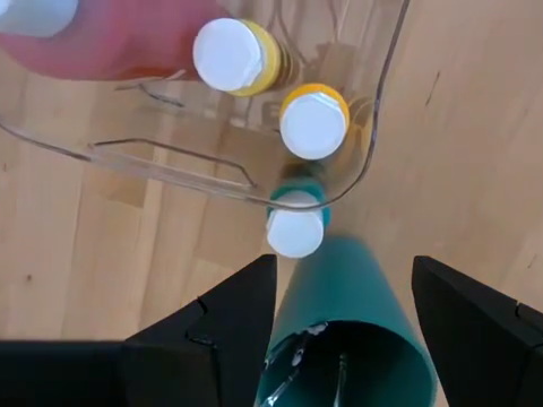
[request] distance camera the point at column 324, row 299
1: 18 centimetres 2: 33 centimetres
[reply] 1: 18 centimetres
[request] Which object has the greater depth, the point at column 301, row 147 or the point at column 330, row 266?
1: the point at column 330, row 266 2: the point at column 301, row 147
[reply] 1: the point at column 330, row 266
[request] Could you work out the distance between the point at column 83, row 270 and the point at column 470, row 107?
1: 16 centimetres 2: 32 centimetres 3: 65 centimetres
[reply] 2: 32 centimetres
[request] Estimate how far from the lens the point at column 240, row 206 is.
1: 28 centimetres 2: 56 centimetres
[reply] 1: 28 centimetres
[request] How far from the camera would you say the point at column 348, row 60 is?
1: 48 centimetres 2: 23 centimetres 3: 100 centimetres 4: 207 centimetres
[reply] 2: 23 centimetres
[request] Check whether the distance from the camera to the point at column 470, row 107 is below 17 centimetres.
1: No 2: Yes
[reply] 1: No
[request] What's the camera's distance to the point at column 83, row 270?
1: 21 centimetres 2: 31 centimetres 3: 46 centimetres 4: 14 centimetres
[reply] 2: 31 centimetres
